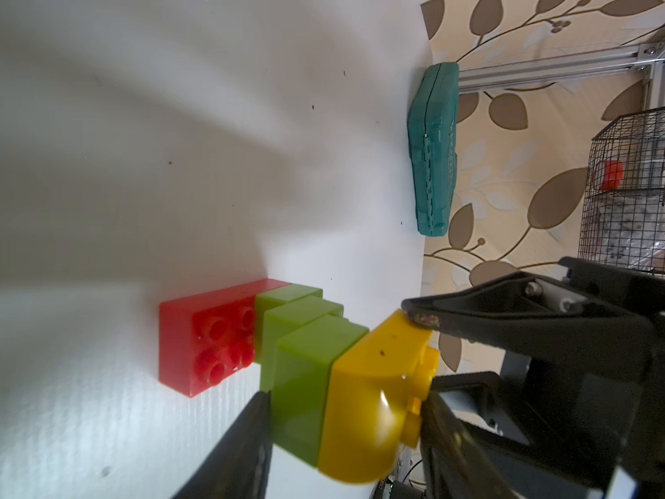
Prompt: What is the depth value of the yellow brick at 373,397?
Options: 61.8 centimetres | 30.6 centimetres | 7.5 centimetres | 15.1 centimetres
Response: 7.5 centimetres

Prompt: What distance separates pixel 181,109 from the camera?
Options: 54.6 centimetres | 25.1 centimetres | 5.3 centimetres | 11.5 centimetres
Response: 11.5 centimetres

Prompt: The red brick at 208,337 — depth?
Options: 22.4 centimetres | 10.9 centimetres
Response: 10.9 centimetres

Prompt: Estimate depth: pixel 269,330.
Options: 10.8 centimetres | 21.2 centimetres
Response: 10.8 centimetres

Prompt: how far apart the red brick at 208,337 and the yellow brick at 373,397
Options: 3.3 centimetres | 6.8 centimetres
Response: 6.8 centimetres

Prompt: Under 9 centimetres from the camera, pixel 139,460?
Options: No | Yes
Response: No

